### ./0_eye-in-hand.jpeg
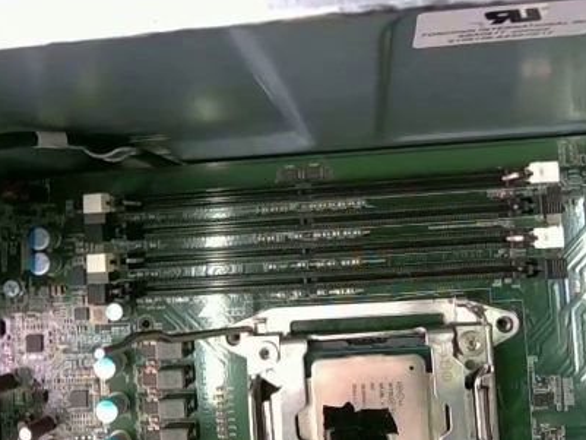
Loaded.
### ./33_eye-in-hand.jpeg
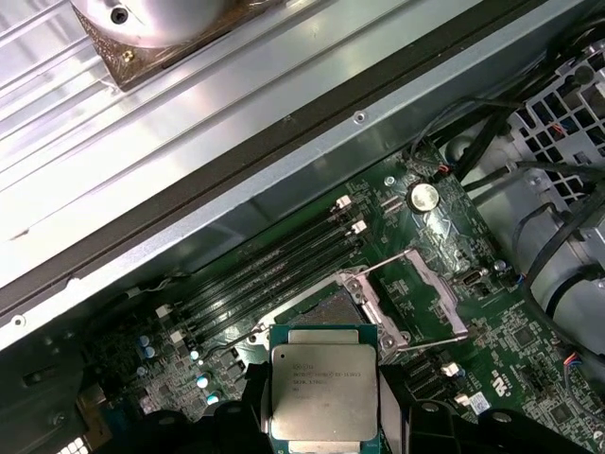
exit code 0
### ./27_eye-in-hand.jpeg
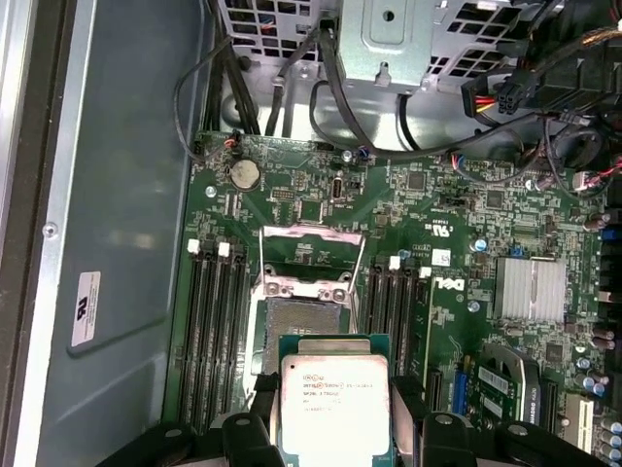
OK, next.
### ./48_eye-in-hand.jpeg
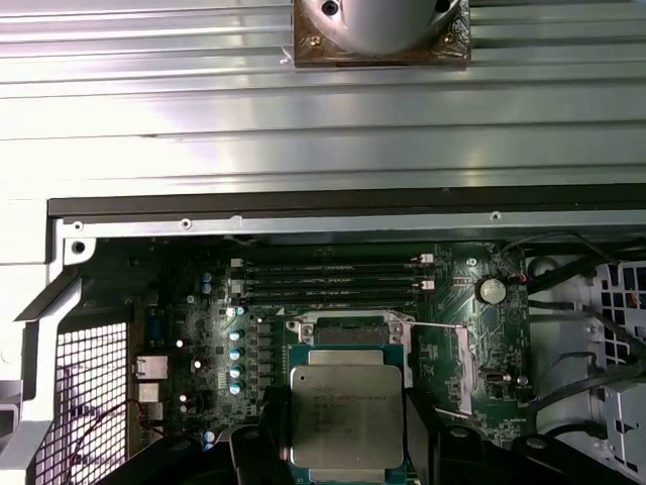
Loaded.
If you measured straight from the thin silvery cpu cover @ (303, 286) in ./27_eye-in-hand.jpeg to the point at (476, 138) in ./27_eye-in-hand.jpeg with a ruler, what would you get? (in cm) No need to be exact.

16 centimeters

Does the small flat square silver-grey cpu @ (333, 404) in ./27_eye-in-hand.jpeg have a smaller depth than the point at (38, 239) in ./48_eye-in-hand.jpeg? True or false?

true

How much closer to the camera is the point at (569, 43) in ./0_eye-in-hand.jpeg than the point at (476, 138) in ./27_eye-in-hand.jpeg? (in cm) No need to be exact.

16 centimeters

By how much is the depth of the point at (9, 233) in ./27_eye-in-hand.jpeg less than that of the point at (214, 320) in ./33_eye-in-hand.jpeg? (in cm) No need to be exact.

15 centimeters

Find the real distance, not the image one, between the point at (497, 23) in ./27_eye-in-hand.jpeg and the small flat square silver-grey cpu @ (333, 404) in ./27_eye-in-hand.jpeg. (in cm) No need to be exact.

23 centimeters

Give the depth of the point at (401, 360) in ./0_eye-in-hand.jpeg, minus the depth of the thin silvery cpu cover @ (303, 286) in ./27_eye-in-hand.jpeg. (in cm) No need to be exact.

-7 centimeters

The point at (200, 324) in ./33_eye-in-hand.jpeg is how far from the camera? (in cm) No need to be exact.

27 centimeters

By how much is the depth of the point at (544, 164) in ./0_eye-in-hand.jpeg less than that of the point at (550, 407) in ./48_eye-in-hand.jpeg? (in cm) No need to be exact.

15 centimeters

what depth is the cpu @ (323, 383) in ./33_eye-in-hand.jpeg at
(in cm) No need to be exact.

15 centimeters

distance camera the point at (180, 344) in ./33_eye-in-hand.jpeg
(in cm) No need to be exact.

26 centimeters

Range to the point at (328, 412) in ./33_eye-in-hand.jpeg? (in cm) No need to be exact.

15 centimeters

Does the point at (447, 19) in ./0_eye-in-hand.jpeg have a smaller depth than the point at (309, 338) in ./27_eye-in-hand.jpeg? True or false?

true

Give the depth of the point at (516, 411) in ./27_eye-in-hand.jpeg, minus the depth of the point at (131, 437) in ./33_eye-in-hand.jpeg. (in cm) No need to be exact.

11 centimeters

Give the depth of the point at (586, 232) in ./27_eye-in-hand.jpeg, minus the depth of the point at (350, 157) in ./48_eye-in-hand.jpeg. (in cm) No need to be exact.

-8 centimeters

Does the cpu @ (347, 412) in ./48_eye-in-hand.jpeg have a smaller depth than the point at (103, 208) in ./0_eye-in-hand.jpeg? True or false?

true

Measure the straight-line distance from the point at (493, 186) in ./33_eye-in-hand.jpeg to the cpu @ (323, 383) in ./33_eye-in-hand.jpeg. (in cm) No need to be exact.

22 centimeters

